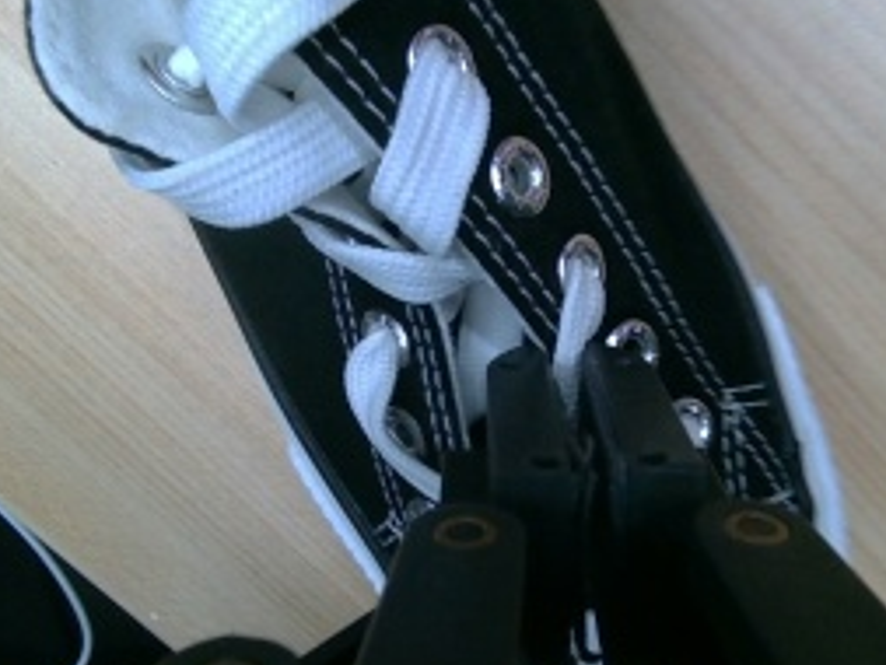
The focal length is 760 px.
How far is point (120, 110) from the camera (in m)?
0.09
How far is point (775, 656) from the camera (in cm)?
5.4
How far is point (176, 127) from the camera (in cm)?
9.1
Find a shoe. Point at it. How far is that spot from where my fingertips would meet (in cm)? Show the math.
Where the fingertips would meet: at (559, 394), depth ~ 11.2 cm
Shoe: at (358, 89), depth ~ 8.9 cm
Ahead = object depth - fingertip depth = 8.9 - 11.2 = -2.3 cm
Right of the fingertips ~ -2.5 cm
Down from the fingertips ~ -3.7 cm
Total distance = sqrt(ahead**2 + right**2 + down**2) = sqrt((-2.3)**2 + (-2.5)**2 + (-3.7)**2) = 5.0 cm
